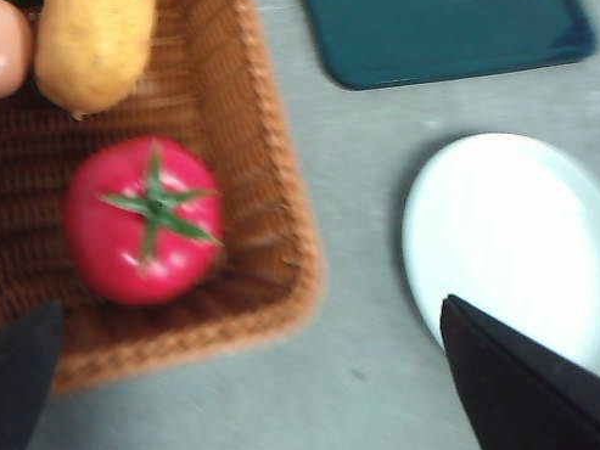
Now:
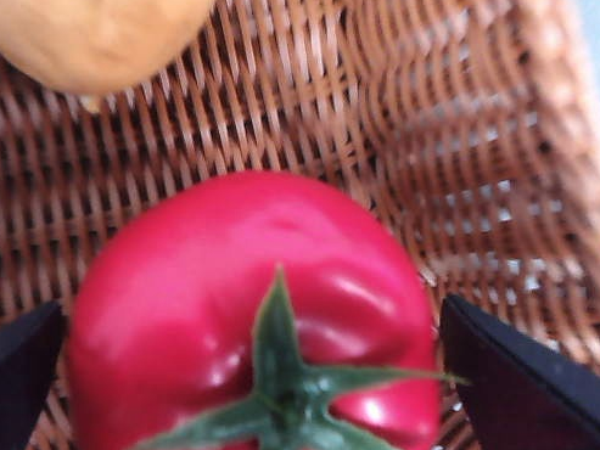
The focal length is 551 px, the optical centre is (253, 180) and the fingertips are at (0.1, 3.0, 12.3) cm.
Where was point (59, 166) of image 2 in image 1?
[51, 152]
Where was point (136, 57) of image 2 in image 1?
[105, 94]
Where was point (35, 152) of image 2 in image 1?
[40, 145]
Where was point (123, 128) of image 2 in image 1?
[86, 140]
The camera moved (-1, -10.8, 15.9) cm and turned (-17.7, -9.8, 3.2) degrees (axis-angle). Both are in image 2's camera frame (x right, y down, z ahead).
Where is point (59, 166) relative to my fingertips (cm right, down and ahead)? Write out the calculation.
Match in image 1: (51, 152)
Lens distortion: small
With the camera's turn undone = (51, 152) rotated by (17.7, 9.8, -3.2) degrees = (138, -12)
Shift in y = -12 - 166 = -178 px
Pixels from centre = -12 - 180 = -192 px
Depth = (focal length × move down - pixels from centre × move ahead) / shift = (551 × (-10.8) - (-192) × 15.9) / (-178) = (-5950.8 - (-3052.8)) / (-178) = -2898 / (-178) = 16.3 cm
Right of the camera = (x - centre x) × depth / focal length = (59 - 253) × 16.3 / 551 = -5.7 cm
Down from the camera = (y - centre y) × depth / focal length = (166 - 180) × 16.3 / 551 = -0.4 cm
Offset = (right, down, depth) - fingertips = (-5.7, -0.4, 16.3) - (0.1, 3.0, 12.3) = (-5.8, -3.4, 4.0) cm
Would the fingertips close on that exact spot? no
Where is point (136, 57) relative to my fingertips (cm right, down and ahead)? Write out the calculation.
Match in image 1: (105, 94)
Lens distortion: small
With the camera's turn undone = (105, 94) rotated by (17.7, 9.8, -3.2) degrees = (184, -83)
Shift in y = -83 - 57 = -140 px
Pixels from centre = -83 - 180 = -263 px
Depth = (focal length × move down - pixels from centre × move ahead) / shift = (551 × (-10.8) - (-263) × 15.9) / (-140) = (-5950.8 - (-4181.7)) / (-140) = -1769.1 / (-140) = 12.6 cm
Right of the camera = (x - centre x) × depth / focal length = (136 - 253) × 12.6 / 551 = -2.7 cm
Down from the camera = (y - centre y) × depth / focal length = (57 - 180) × 12.6 / 551 = -2.8 cm
Offset = (right, down, depth) - fingertips = (-2.7, -2.8, 12.6) - (0.1, 3.0, 12.3) = (-2.8, -5.8, 0.3) cm
Would the fingertips close on that exact spot? no
